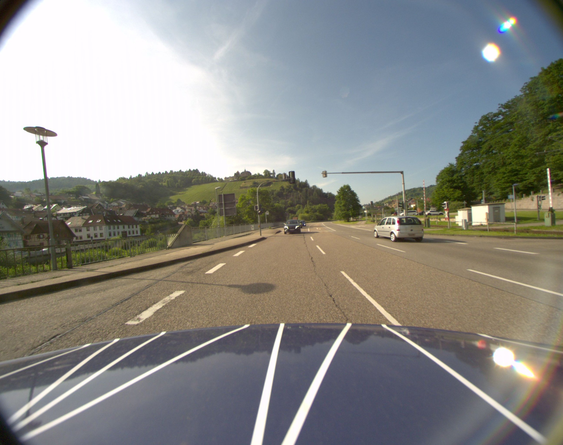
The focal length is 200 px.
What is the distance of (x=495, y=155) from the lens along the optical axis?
60985 millimetres

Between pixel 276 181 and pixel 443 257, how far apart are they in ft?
53.1

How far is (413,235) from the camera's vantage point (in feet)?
35.0

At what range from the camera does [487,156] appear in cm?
6384

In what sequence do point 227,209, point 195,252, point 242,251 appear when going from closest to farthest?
1. point 195,252
2. point 242,251
3. point 227,209

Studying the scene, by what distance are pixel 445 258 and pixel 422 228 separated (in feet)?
12.8

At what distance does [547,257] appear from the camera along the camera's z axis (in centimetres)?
683

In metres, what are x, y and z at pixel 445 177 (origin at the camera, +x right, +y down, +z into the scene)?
(64.59, -18.79, 78.57)

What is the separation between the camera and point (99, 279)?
592cm

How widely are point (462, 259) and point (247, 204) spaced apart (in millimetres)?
42486

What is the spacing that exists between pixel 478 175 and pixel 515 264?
92.8m

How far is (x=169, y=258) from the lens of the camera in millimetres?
9200

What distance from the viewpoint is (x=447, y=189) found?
237ft

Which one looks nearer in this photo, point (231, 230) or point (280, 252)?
point (280, 252)

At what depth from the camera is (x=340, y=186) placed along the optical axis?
79.7 meters

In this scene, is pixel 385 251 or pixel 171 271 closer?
pixel 171 271

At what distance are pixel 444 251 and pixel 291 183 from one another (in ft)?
52.1

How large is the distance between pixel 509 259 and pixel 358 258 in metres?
4.84

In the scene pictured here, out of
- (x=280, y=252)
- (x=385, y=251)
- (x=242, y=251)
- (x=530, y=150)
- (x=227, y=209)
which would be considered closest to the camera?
(x=385, y=251)

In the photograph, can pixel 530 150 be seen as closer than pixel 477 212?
No

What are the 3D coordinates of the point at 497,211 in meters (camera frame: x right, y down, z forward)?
(26.51, -1.64, 24.38)

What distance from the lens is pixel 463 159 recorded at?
7396 centimetres

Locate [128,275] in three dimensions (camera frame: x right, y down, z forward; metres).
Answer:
(-5.10, 1.67, 6.56)
